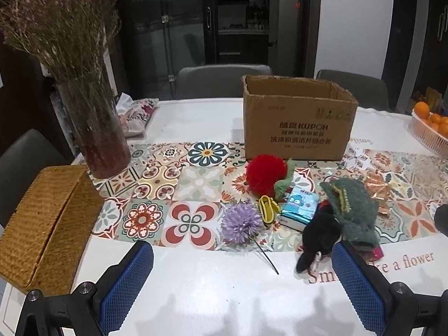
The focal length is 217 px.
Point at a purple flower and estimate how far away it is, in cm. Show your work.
Location: (241, 222)
Opposite edges: (219, 231), (260, 218)
Span in pixels = √((260 - 219)² + (231 - 218)²) = 43 px
True span ≈ 6.2 cm
Distance from the camera = focal length · true span / span in pixels = 217 · 6.2 / 43 = 31.3 cm
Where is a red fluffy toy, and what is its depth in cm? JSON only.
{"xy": [266, 174], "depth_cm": 35.7}
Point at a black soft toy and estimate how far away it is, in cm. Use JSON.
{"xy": [319, 234], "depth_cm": 27.3}
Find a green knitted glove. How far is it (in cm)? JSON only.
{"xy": [350, 209], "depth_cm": 27.8}
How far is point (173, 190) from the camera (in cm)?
41.2
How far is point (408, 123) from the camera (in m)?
0.679
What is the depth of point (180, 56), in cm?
143.2
